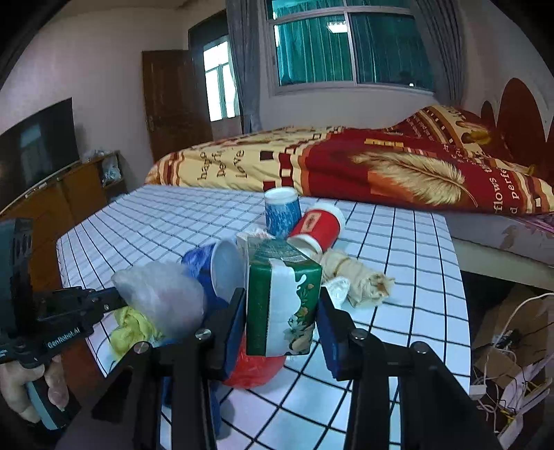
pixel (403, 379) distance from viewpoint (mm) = 54
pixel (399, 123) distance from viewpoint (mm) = 1276
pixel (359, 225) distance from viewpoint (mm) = 379
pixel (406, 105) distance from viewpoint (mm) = 1299
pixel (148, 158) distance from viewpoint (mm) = 1975
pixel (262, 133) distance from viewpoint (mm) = 1480
